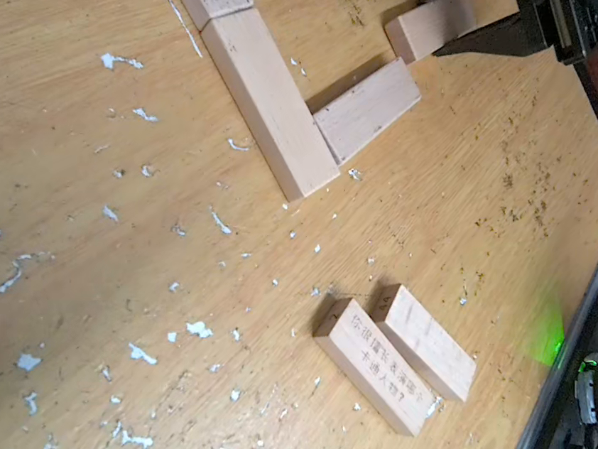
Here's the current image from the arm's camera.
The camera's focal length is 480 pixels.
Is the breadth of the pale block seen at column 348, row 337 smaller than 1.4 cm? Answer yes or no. No.
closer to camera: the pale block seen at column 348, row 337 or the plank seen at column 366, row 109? pale block
